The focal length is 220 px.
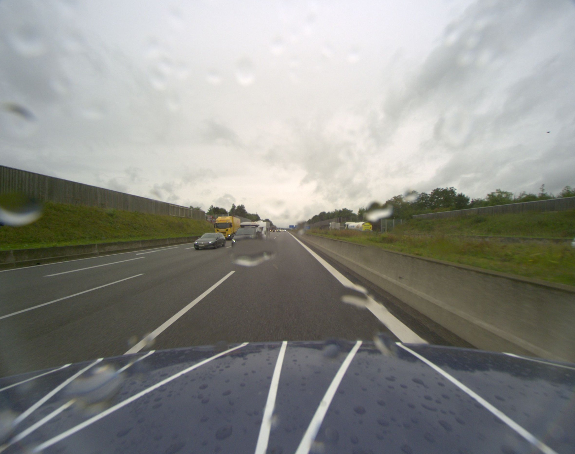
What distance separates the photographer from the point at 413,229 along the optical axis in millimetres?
47949

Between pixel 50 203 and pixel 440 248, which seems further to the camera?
pixel 50 203

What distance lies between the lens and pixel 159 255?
1600 cm

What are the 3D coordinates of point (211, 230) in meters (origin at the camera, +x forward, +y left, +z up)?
(50.66, 17.67, -0.85)

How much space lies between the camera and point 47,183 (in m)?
21.0

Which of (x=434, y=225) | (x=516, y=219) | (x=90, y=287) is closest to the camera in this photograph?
(x=90, y=287)

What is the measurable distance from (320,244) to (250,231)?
7.50 meters

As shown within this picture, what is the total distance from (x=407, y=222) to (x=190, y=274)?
57618 millimetres

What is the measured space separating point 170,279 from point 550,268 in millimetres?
9885

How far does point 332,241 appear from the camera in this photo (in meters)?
11.8

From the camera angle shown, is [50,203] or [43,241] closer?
[43,241]

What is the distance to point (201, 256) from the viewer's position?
47.7ft

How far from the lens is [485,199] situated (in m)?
42.5

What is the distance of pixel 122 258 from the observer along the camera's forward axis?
49.7 feet

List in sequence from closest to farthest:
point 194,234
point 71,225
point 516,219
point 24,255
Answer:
point 24,255 < point 71,225 < point 516,219 < point 194,234

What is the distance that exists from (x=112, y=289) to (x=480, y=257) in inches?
398

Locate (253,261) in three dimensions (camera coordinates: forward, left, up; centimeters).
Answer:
(1166, 181, -182)

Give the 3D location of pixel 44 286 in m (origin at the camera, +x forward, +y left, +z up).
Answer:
(7.28, 8.16, -2.01)

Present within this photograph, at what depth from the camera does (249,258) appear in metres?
12.9

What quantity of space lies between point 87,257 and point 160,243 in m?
9.16

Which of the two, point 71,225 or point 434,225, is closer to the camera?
point 71,225

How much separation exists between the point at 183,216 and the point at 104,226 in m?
26.0

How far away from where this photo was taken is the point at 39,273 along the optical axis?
32.8 ft
